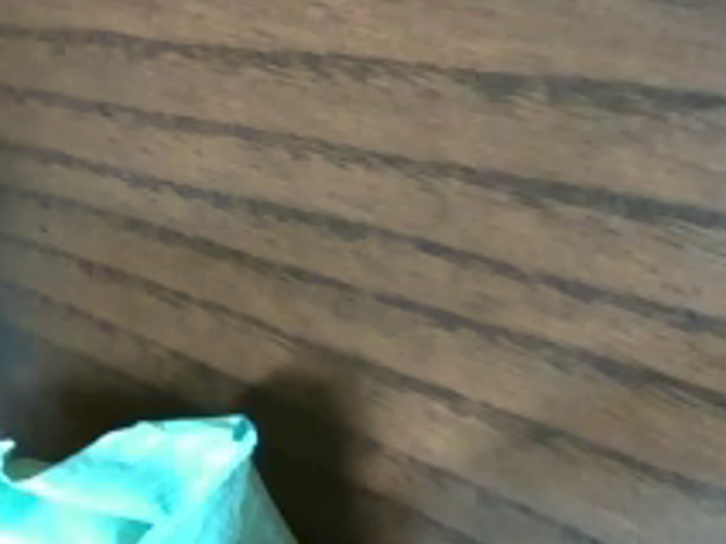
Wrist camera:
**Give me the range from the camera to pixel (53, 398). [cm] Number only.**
15.5

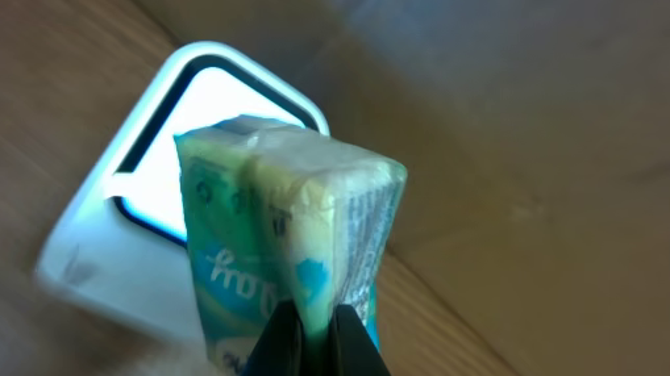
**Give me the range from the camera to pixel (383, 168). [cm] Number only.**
9.6

